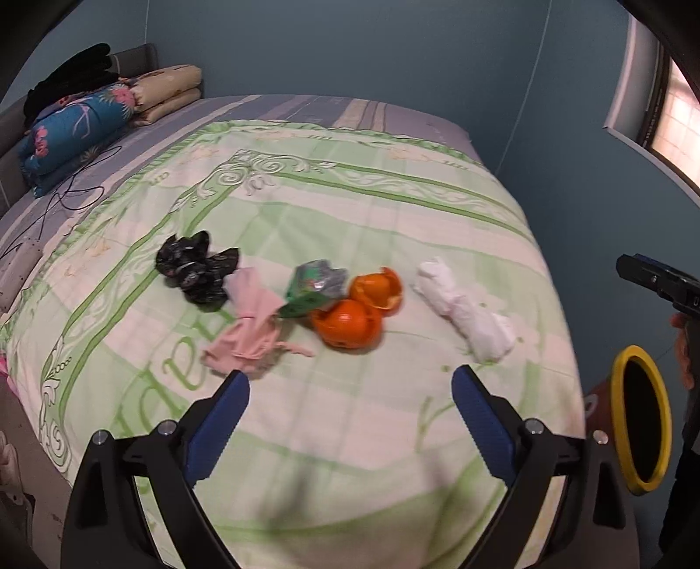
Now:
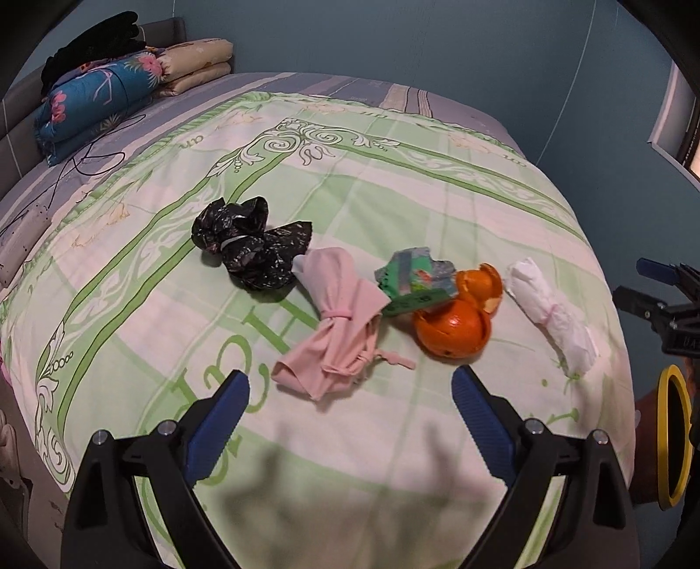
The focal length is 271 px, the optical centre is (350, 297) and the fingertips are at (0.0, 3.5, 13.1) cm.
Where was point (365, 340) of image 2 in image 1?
[268, 334]
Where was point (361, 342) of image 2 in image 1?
[264, 336]
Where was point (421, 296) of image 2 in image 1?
[308, 299]
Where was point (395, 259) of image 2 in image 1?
[296, 272]
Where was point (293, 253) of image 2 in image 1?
[226, 273]
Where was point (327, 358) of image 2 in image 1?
[237, 347]
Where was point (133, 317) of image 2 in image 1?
[115, 328]
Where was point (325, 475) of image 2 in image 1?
[242, 437]
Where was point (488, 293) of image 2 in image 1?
[386, 292]
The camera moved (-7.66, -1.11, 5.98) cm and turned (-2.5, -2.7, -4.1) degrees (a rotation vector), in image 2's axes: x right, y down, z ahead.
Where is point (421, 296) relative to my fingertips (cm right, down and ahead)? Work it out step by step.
Match in image 1: (308, 299)
Lens distortion: small
Corrected for the turn = (308, 299) rotated by (2.5, 2.7, 4.1) degrees = (321, 285)
Shift in x = 321 - 421 = -100 px
Pixels from centre = 321 - 350 = -29 px
Depth = (focal length * move right - pixels from centre * move ahead) / shift = (271 * (-7.66) - (-29) * 5.98) / (-100) = (-2075.86 - (-173.42)) / (-100) = -1902.44 / (-100) = 19.0 cm
Right of the camera = (x - centre x) * depth / focal length = (421 - 350) * 19.0 / 271 = 5.0 cm
Down from the camera = (y - centre y) * depth / focal length = (296 - 297) * 19.0 / 271 = -0.1 cm
Offset = (right, down, depth) - fingertips = (5.0, -0.1, 19.0) - (0.0, 3.5, 13.1) = (5.0, -3.6, 5.9) cm
Between the fingers? no
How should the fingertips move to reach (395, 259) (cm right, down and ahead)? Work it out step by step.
Match in image 1: (296, 272)
Lens distortion: small
Corrected for the turn = (296, 272) rotated by (2.5, 2.7, 4.1) degrees = (311, 257)
Shift in x = 311 - 395 = -84 px
Pixels from centre = 311 - 350 = -39 px
Depth = (focal length * move right - pixels from centre * move ahead) / shift = (271 * (-7.66) - (-39) * 5.98) / (-84) = (-2075.86 - (-233.22)) / (-84) = -1842.64 / (-84) = 21.9 cm
Right of the camera = (x - centre x) * depth / focal length = (395 - 350) * 21.9 / 271 = 3.6 cm
Down from the camera = (y - centre y) * depth / focal length = (259 - 297) * 21.9 / 271 = -3.1 cm
Offset = (right, down, depth) - fingertips = (3.6, -3.1, 21.9) - (0.0, 3.5, 13.1) = (3.6, -6.6, 8.8) cm
Between the fingers? no
